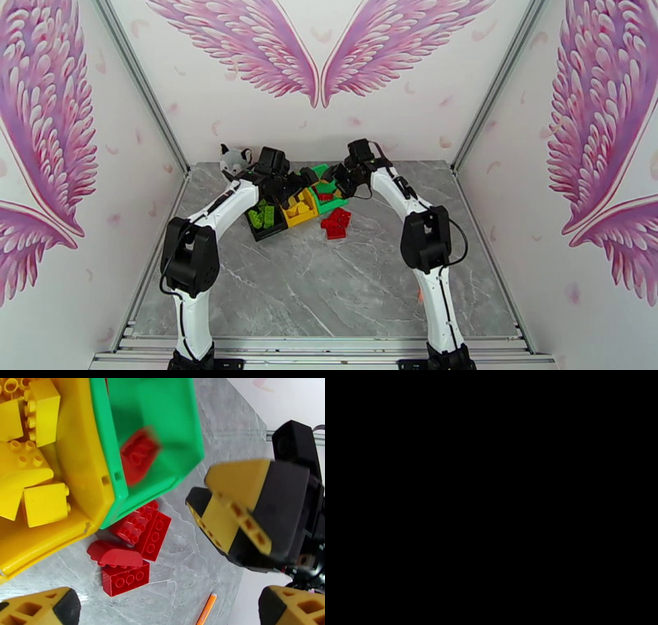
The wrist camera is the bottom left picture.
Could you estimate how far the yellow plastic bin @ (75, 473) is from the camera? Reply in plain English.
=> Maybe 0.167 metres.
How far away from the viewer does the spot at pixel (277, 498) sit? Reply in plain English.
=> Its depth is about 0.109 metres.
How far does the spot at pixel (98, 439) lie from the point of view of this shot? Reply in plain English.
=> I'd say 0.140 metres.
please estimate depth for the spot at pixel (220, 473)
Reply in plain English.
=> Roughly 0.129 metres.
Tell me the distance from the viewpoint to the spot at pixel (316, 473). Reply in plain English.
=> That's 0.157 metres.
